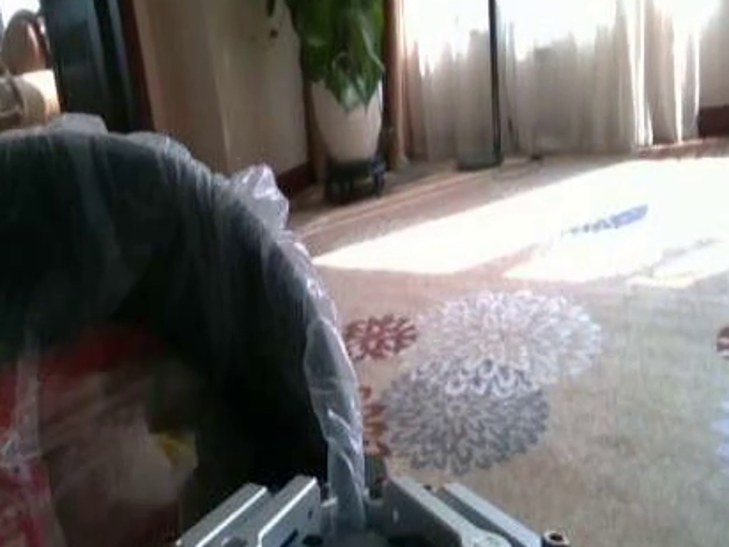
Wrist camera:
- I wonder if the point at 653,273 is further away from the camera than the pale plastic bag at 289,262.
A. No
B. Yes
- B.
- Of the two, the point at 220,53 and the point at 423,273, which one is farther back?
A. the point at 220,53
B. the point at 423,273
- A.
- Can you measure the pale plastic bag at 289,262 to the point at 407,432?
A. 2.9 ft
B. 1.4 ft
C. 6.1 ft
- A.
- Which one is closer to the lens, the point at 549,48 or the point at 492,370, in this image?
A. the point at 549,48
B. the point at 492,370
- B.
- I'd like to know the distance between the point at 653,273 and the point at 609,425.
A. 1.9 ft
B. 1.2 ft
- A.
